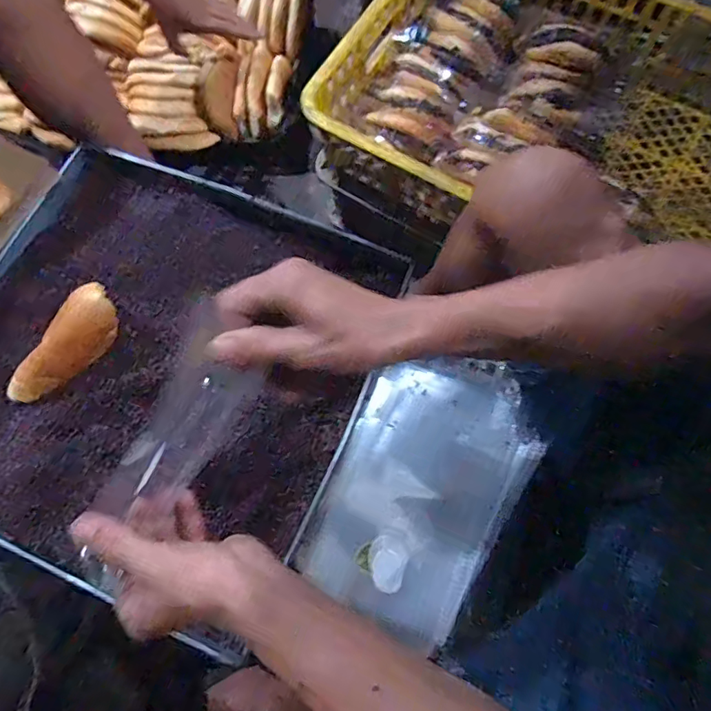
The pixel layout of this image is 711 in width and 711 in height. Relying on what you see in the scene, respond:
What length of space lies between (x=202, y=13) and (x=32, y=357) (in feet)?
2.009

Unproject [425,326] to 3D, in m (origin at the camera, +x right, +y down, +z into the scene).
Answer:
(0.043, -0.018, 0.305)

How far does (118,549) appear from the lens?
1.030ft

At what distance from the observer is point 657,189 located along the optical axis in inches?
29.40

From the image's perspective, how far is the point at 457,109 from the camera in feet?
2.434

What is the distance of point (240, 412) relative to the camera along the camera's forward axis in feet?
1.728

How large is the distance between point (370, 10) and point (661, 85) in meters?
0.458

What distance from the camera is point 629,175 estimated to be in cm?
75.5

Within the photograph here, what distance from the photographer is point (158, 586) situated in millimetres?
310

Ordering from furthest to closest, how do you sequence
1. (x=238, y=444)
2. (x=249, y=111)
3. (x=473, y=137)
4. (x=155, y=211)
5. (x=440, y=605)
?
1. (x=249, y=111)
2. (x=473, y=137)
3. (x=155, y=211)
4. (x=238, y=444)
5. (x=440, y=605)

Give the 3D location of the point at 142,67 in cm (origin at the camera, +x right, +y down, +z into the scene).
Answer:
(-37.5, -50.8, 88.0)

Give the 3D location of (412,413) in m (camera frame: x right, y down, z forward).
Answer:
(0.059, 0.060, 0.516)

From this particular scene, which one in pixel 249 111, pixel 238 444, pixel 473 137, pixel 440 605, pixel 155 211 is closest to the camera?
pixel 440 605

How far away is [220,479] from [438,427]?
0.229m

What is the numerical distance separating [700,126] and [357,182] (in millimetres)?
550

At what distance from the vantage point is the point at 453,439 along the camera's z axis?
1.677 ft

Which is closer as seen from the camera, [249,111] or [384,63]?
[384,63]

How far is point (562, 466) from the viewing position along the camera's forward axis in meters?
0.491

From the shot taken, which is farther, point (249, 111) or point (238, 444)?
point (249, 111)

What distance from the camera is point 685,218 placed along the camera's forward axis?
72.9 centimetres

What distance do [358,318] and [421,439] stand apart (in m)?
0.247

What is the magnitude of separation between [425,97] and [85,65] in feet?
1.525

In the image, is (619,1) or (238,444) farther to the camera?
(619,1)
